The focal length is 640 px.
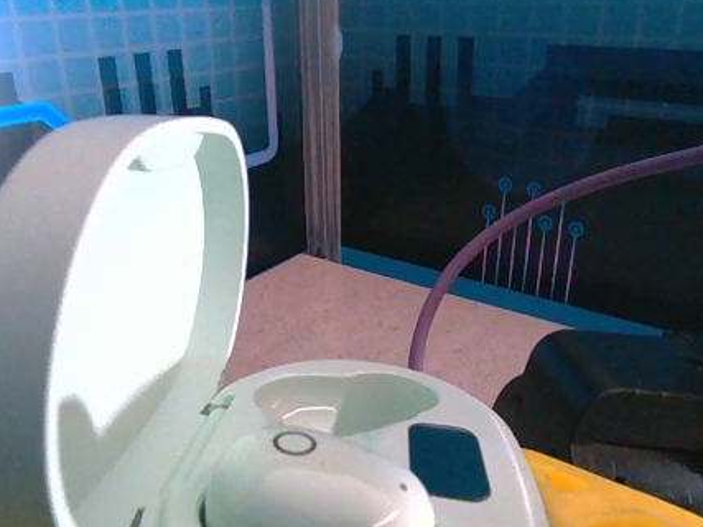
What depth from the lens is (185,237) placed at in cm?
11.3

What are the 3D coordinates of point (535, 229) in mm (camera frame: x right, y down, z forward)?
(217, -40, 760)

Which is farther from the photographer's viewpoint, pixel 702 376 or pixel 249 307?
pixel 249 307

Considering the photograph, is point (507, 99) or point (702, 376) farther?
point (507, 99)

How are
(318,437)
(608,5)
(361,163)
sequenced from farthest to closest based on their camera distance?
(361,163)
(608,5)
(318,437)

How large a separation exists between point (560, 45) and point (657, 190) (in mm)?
187

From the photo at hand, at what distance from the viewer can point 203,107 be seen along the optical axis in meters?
0.748

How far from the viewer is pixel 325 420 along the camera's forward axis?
0.107 meters

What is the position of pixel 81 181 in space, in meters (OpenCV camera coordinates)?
(-0.026, -0.008, 0.062)

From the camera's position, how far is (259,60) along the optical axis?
0.801m

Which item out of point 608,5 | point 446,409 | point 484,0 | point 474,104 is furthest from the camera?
point 474,104

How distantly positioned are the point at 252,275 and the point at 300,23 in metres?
0.345

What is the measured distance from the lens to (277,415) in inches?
4.09

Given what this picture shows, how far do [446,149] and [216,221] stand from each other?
0.723 meters

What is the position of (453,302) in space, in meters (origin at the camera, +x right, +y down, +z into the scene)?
(0.121, 0.046, 0.770)

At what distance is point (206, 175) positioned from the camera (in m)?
0.109

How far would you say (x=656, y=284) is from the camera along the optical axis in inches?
28.11

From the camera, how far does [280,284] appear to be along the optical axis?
32.76 inches

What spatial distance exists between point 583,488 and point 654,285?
0.700 m

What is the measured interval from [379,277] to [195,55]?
1.165ft

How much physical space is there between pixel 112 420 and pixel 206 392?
0.078 ft

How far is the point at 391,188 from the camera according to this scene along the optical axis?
2.898ft

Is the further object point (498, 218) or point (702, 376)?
point (498, 218)
